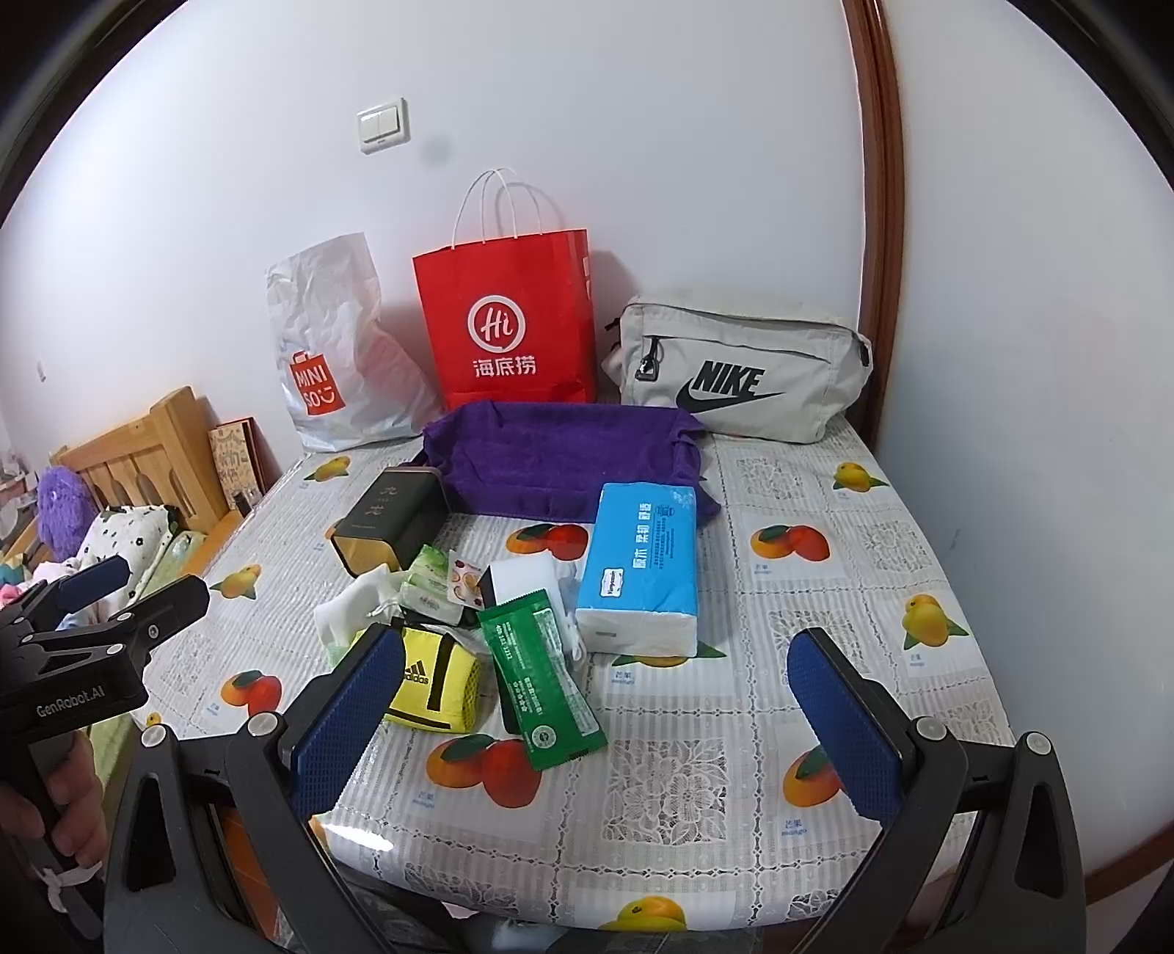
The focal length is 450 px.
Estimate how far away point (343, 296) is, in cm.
50.0
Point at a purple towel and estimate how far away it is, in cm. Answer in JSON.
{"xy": [536, 461], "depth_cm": 56.7}
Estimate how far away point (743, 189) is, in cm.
55.8
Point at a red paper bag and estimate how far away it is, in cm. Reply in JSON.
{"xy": [507, 306], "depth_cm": 56.7}
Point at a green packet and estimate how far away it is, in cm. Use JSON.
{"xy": [556, 720], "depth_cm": 28.4}
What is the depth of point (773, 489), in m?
0.501
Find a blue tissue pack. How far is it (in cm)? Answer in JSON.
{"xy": [637, 594], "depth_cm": 31.7}
